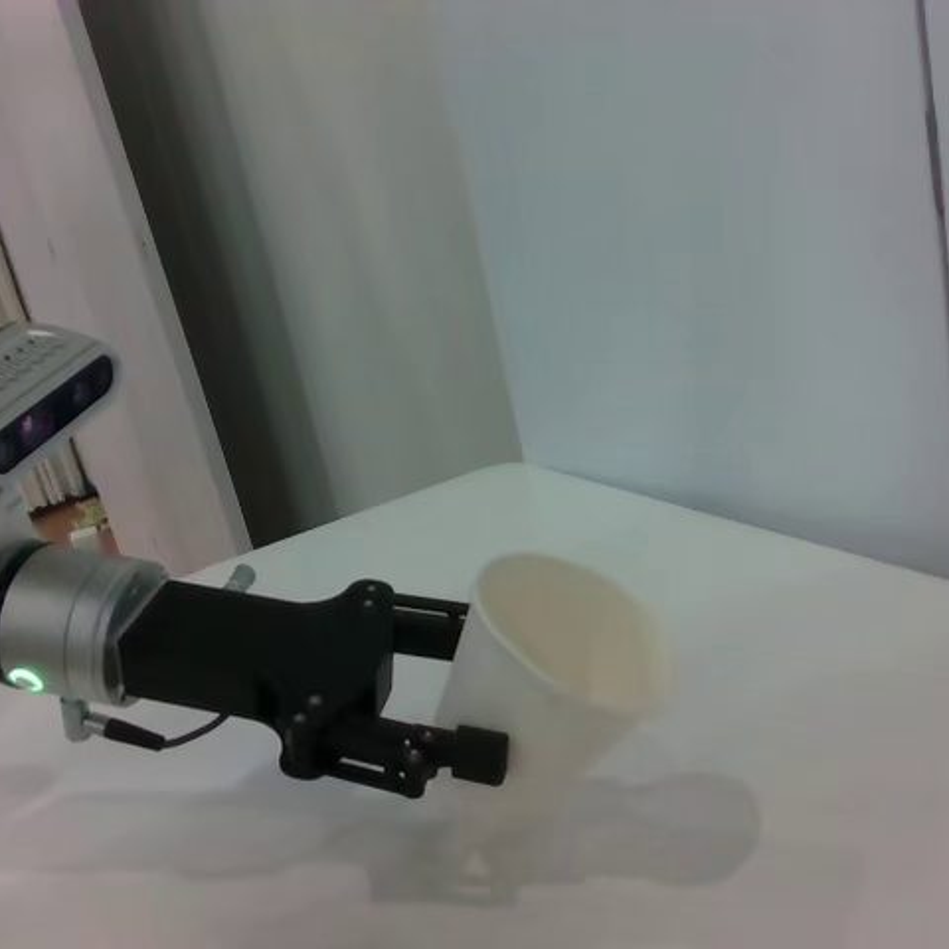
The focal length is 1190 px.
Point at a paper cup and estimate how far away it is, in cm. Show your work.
Pixel: (562, 661)
Edge pixels: (520, 817), (591, 572)
Size in the image = sqrt((591 - 520)**2 + (817 - 572)**2) = 255 px
Real size ~ 9.3 cm
Distance = focal length * real size / size in the image = 1190 * 9.3 / 255 = 43.4 cm
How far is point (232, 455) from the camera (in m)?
1.969
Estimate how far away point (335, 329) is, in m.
1.451
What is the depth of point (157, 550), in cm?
218.9
